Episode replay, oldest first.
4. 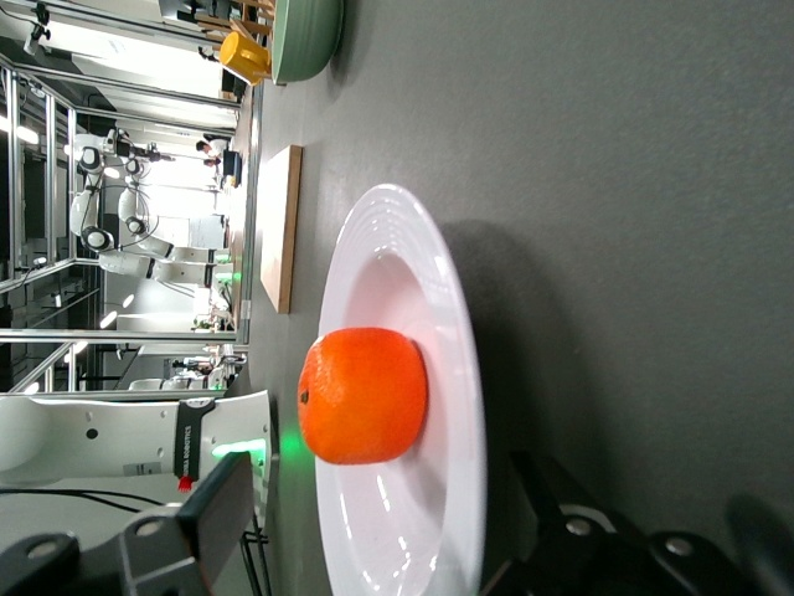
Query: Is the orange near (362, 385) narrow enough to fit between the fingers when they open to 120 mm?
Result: Yes
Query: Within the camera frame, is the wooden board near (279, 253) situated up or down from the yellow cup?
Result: Down
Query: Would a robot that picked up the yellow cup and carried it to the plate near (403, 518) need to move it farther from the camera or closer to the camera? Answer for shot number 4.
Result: Closer
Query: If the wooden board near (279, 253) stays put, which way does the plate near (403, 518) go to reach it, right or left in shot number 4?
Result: Left
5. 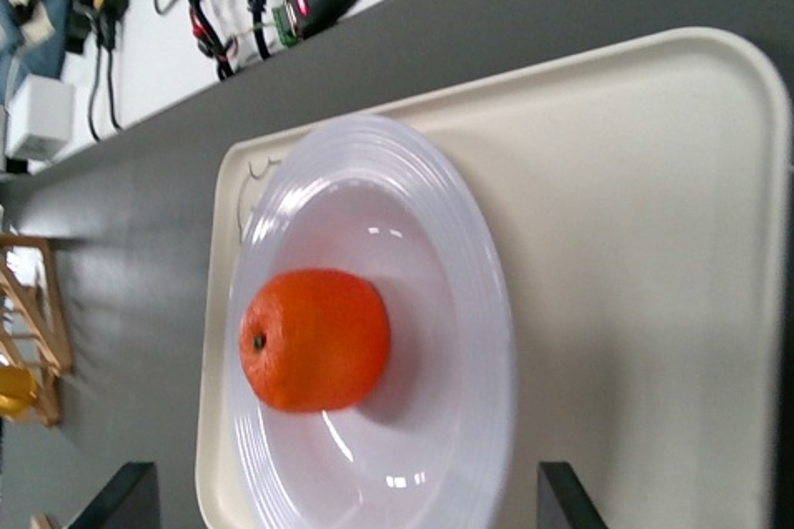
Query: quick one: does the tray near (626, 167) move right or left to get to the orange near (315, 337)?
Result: Left
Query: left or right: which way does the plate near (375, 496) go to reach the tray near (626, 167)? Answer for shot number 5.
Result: Right
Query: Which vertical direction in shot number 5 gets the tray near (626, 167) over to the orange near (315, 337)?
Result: Down
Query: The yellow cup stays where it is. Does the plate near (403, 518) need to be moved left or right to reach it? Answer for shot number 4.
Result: Left
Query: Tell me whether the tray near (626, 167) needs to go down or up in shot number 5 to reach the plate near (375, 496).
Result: Down
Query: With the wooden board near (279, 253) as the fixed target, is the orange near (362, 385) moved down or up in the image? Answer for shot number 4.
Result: Up
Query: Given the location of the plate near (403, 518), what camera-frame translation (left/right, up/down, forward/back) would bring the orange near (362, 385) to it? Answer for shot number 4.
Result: 18 mm right, 69 mm down, 19 mm forward
